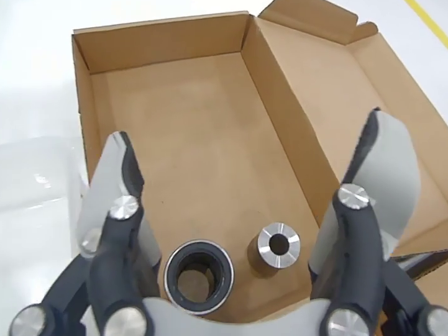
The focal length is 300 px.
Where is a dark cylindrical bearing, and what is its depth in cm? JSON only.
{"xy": [198, 274], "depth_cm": 27.2}
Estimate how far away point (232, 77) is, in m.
0.399
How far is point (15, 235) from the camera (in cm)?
26.6
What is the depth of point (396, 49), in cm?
142.7
